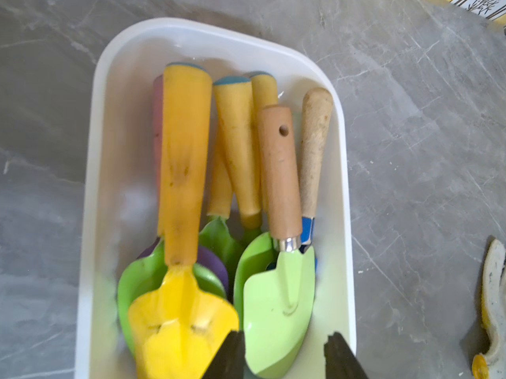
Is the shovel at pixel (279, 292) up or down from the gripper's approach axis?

Down.

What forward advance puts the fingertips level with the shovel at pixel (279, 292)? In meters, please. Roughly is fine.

~0.07 meters.

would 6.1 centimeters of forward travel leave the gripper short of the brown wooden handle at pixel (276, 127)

Yes.

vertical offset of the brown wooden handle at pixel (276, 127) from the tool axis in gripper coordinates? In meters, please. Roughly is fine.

Up: 0.05 meters.

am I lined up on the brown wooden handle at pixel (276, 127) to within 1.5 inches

No.

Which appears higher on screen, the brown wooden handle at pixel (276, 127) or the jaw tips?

The brown wooden handle at pixel (276, 127).

